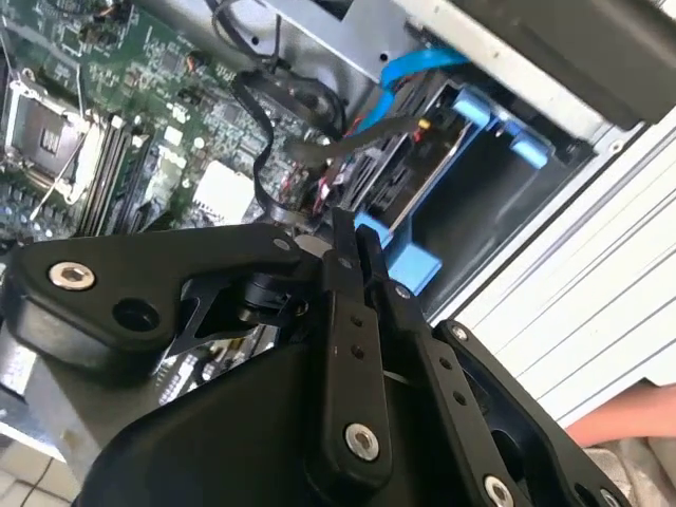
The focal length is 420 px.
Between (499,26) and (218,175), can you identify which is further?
(218,175)

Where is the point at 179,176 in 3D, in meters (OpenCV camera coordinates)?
(-0.139, -0.066, 0.368)

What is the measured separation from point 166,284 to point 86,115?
1.141ft

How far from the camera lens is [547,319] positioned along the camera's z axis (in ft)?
1.31

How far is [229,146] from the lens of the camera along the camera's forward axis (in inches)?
13.68

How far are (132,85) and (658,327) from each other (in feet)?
1.68

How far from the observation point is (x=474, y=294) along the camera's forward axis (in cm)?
21.1

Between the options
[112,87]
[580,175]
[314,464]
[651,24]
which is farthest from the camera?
[112,87]

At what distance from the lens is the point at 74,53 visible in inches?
13.04

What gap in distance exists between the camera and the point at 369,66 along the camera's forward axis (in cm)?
22.9

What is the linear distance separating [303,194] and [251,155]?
0.194 feet

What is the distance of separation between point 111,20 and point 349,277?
32.4cm

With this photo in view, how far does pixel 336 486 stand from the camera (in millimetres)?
60

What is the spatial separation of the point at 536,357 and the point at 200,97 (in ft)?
1.31

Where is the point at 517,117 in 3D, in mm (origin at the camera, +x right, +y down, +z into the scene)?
(78, -58, 179)

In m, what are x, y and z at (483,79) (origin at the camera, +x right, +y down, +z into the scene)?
(0.062, -0.073, 0.176)

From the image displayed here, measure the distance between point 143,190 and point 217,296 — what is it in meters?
0.32

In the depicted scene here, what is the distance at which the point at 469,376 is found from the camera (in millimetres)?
108

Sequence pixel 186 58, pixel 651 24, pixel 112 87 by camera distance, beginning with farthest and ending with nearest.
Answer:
pixel 112 87, pixel 186 58, pixel 651 24

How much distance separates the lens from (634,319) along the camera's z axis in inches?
15.11

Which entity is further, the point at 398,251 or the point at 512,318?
the point at 512,318

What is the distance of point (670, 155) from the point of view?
31.2 cm

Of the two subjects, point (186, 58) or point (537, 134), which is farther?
point (186, 58)
